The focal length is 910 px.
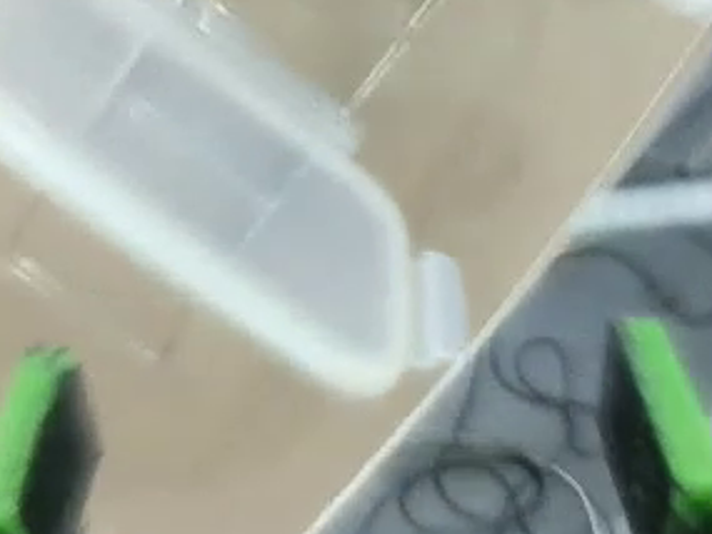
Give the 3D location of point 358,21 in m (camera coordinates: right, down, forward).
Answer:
(0.001, -0.106, 0.383)

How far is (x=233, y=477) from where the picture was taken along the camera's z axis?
44.8cm

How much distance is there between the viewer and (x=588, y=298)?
1.44 metres

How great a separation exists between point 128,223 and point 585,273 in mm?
1261

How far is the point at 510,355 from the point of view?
1454mm

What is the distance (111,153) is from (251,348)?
7.65 inches

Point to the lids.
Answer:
[158,150]

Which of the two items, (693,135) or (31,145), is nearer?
(31,145)

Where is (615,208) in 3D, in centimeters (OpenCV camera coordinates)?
(40.4, -8.6, 137.5)

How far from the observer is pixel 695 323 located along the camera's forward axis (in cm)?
147.4

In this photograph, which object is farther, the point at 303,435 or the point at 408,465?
the point at 408,465

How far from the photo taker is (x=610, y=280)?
143.3cm

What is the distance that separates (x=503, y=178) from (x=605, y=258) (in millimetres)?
1059

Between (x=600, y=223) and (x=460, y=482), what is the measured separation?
1.626 ft

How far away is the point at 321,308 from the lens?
0.28 m

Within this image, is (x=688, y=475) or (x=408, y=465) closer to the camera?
(x=688, y=475)

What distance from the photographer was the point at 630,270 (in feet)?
4.70

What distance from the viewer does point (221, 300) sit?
0.829 ft
